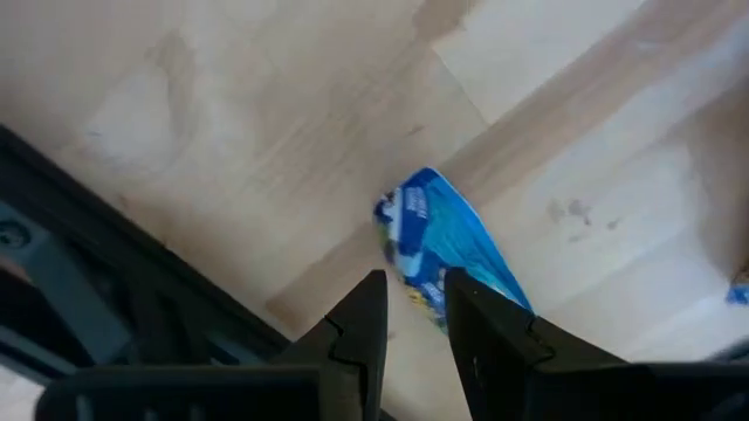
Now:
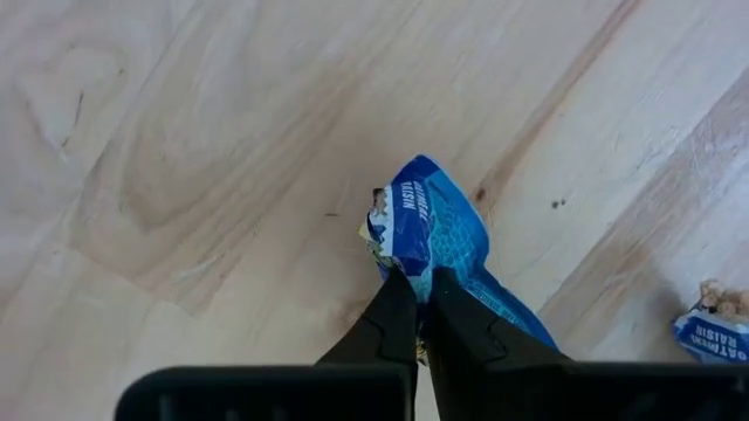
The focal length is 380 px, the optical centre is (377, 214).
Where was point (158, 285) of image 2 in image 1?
out of view
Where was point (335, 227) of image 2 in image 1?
out of view
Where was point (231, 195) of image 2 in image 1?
out of view
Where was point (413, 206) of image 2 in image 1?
moved
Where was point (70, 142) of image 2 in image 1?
out of view
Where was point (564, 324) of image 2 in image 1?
[675, 22]
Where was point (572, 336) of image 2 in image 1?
[676, 41]
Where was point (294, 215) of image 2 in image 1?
out of view
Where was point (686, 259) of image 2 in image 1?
out of view
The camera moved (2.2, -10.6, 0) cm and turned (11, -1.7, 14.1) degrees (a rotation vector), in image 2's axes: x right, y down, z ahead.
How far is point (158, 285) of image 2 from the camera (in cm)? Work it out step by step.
Same point in image 1: out of view, so can't triangulate
Depth by eye ≈ 12.1 cm
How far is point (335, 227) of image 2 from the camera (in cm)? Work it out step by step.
Same point in image 1: out of view, so can't triangulate
Depth by eye ≈ 12.2 cm
